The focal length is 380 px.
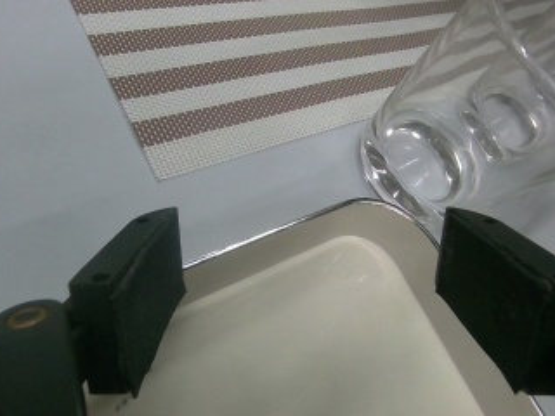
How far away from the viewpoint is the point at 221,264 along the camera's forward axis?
119 mm

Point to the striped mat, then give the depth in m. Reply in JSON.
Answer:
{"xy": [269, 70], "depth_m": 0.181}

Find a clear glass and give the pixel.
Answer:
[503,104]

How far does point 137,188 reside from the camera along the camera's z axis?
0.14m

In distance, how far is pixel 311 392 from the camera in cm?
12.6

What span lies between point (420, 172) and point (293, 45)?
0.09 m

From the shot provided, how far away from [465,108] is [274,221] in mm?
80

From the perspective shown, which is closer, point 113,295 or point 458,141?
point 113,295

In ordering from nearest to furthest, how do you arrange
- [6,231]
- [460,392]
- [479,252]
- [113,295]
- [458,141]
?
[113,295]
[479,252]
[6,231]
[460,392]
[458,141]

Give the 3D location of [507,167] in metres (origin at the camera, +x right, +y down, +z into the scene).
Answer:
(0.084, -0.015, 0.138)

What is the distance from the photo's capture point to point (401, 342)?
0.14 meters

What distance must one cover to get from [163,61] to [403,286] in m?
0.14

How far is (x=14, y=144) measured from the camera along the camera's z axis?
0.413 feet

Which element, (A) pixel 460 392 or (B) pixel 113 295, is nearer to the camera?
(B) pixel 113 295

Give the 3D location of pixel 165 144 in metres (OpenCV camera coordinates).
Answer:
(-0.044, -0.025, 0.146)

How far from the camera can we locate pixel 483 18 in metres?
0.11

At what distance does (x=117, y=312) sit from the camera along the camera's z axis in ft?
0.20

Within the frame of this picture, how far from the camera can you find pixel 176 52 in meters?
0.17

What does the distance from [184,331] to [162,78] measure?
10.3 cm
